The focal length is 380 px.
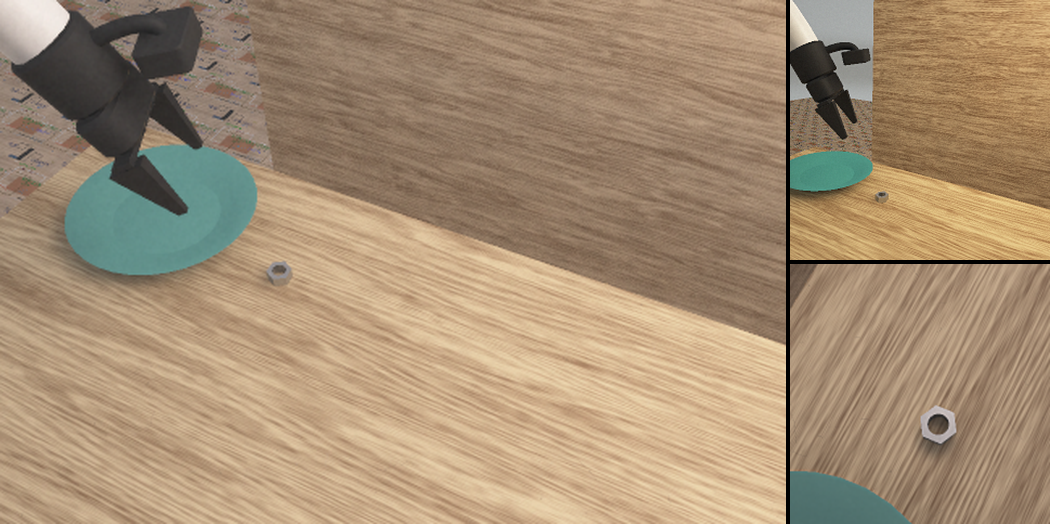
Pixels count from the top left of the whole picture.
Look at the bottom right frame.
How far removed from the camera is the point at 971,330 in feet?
1.036

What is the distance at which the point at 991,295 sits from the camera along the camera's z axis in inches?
12.69

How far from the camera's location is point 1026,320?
1.031 feet

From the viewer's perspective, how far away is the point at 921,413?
0.989ft

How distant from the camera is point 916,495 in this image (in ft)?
0.937

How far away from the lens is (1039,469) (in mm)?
283

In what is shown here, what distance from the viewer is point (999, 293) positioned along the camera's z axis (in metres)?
0.322

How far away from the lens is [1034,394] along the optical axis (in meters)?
0.298

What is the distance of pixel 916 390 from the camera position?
307 mm
